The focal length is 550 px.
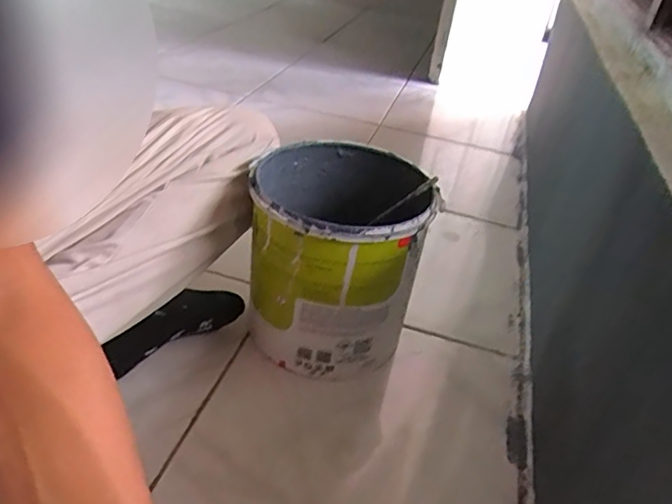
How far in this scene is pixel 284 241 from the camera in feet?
1.631

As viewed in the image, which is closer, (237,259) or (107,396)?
(107,396)

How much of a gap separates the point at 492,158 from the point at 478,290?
1.570ft

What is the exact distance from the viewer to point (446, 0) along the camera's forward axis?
4.303ft

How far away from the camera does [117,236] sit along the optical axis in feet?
1.591

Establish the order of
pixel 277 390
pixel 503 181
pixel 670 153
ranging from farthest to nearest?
pixel 503 181 → pixel 277 390 → pixel 670 153

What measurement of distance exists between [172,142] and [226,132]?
5.8cm

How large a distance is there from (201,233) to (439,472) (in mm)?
318

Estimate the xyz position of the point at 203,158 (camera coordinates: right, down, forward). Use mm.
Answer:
(-131, -93, 545)

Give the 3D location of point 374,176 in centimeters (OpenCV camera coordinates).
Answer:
(4.3, -8.3, 60.5)

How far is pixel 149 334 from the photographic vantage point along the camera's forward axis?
0.534 meters

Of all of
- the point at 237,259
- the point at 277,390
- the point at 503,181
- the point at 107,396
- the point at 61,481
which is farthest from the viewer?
the point at 503,181

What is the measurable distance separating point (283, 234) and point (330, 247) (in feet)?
0.151

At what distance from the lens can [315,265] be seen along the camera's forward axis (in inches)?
19.45

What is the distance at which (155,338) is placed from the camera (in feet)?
1.765

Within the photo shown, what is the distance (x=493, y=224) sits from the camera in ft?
3.009

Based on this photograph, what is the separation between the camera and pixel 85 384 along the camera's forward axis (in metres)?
0.292

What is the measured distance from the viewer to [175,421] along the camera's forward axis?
50.2 cm

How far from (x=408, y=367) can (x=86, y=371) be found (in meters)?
0.382

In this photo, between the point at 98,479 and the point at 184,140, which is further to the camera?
the point at 184,140

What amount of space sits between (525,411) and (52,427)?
0.465m

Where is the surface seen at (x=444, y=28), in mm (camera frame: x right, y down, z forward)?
(270, -556, 1370)

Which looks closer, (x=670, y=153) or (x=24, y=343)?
(x=24, y=343)
